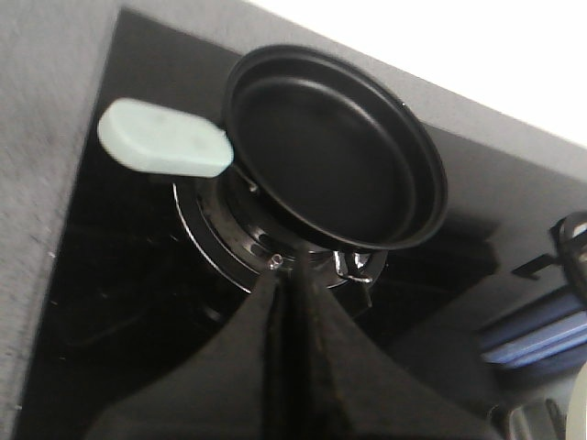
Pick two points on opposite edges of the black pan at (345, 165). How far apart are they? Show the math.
Physical span ≈ 15.9 cm
Opposite edges: (229, 79), (435, 229)
Apparent span = sqrt((435 - 229)^2 + (229 - 79)^2) = 255 px
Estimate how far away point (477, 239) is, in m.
0.449
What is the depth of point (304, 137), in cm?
32.6
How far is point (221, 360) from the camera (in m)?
0.074
